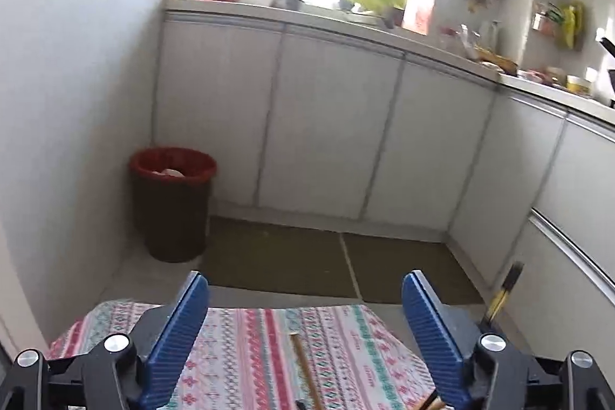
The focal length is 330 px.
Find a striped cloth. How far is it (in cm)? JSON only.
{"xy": [227, 380], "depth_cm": 39.8}
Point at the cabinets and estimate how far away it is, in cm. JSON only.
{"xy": [323, 122], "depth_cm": 110.3}
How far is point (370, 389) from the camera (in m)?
0.427
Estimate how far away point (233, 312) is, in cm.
50.5
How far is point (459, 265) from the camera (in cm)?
126.3
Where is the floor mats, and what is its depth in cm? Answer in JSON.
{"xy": [334, 266], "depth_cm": 113.6}
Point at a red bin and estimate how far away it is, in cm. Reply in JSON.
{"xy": [172, 202], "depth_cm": 87.9}
